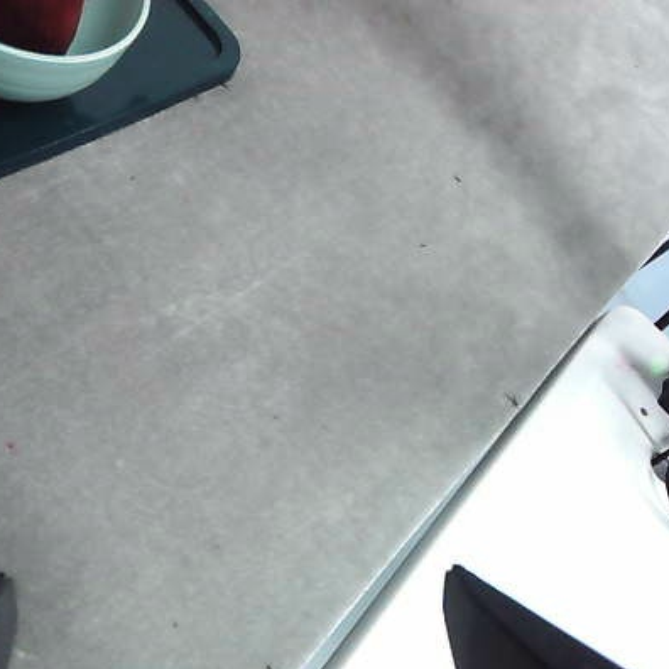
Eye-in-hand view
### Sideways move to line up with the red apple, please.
8.7 cm left

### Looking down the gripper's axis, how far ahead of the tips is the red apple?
27.9 cm

